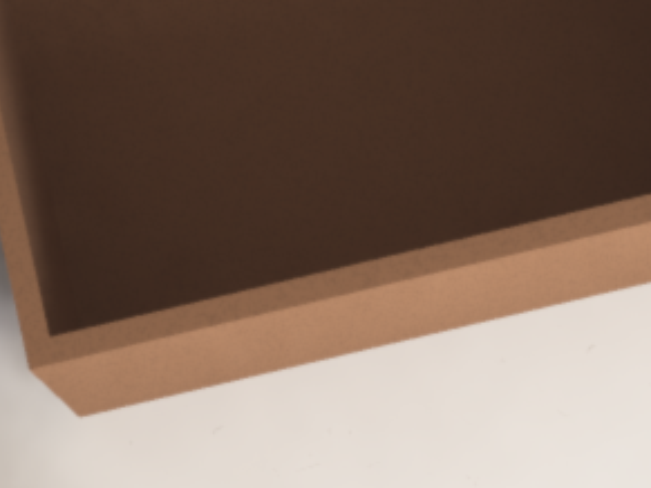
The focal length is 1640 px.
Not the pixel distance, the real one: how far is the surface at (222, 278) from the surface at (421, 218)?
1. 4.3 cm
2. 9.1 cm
2. 9.1 cm
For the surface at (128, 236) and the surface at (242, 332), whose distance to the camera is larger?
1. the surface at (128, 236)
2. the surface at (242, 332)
1. the surface at (128, 236)
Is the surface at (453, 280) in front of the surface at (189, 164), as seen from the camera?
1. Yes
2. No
1. Yes
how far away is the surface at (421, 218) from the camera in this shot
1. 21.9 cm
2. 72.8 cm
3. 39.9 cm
2. 72.8 cm
